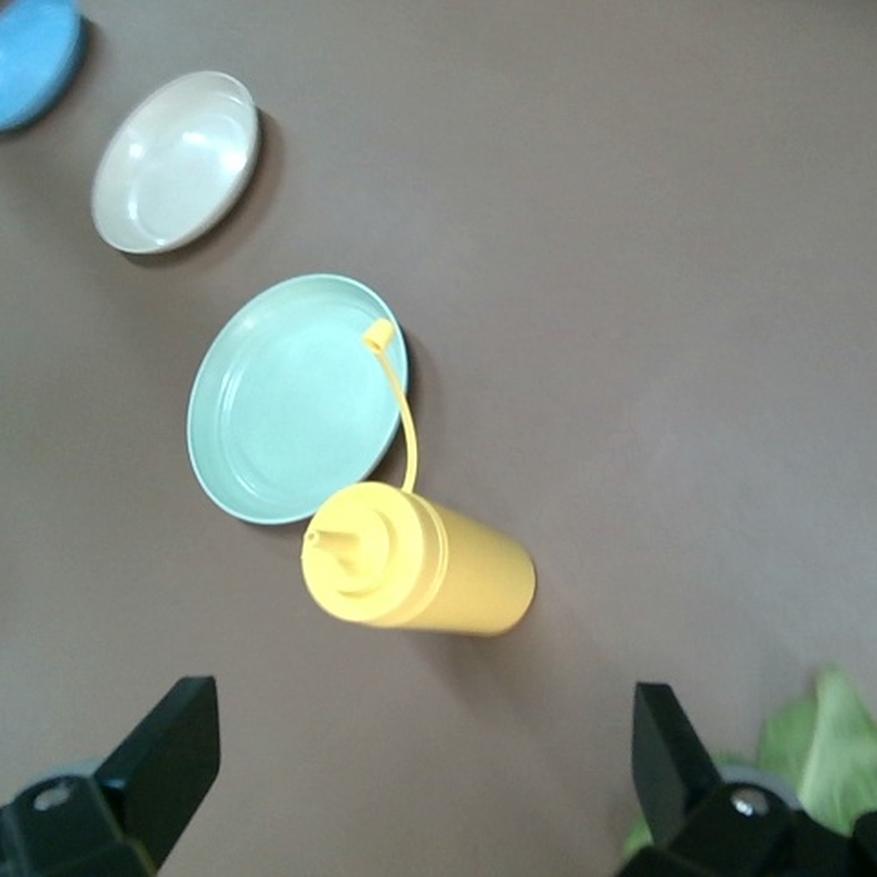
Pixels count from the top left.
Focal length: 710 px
- approach-axis distance from fingertips to the yellow bottle: 13.1 cm
- approach-axis distance from fingertips to the leaf @ 823,740: 16.2 cm
- the yellow bottle L/R of the fingertips: left
- tool-frame up/down offset to the leaf @ 823,740: down by 10.4 cm
- the leaf @ 823,740 left or right of hand: right
